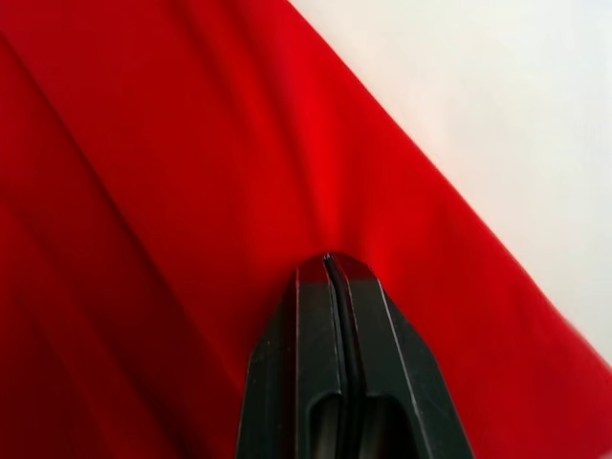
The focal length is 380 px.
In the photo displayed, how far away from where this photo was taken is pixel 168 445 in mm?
84

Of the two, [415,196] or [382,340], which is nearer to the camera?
[382,340]

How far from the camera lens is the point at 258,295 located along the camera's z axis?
9.1 centimetres

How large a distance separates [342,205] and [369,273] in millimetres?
24

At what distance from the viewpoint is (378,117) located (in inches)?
3.93

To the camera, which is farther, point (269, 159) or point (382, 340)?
point (269, 159)

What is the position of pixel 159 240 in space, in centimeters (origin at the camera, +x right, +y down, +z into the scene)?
(-3.5, 0.3, 9.1)

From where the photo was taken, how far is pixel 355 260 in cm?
8.3

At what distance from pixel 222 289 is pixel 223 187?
2.5 cm

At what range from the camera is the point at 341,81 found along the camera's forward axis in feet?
0.332

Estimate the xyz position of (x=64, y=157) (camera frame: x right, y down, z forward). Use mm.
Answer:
(-62, -18, 95)

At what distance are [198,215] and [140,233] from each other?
15 millimetres

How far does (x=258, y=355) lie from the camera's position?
6.3cm

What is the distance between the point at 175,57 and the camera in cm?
9.8

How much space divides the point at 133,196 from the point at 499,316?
94mm

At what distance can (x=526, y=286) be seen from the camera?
0.094m

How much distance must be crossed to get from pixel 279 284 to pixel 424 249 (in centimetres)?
3.7

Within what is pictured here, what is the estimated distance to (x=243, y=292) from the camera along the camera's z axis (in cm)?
9.0

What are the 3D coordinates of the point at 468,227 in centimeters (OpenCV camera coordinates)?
(4.1, 0.0, 9.4)

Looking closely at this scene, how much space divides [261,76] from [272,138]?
1.7 cm

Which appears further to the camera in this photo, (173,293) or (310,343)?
(173,293)
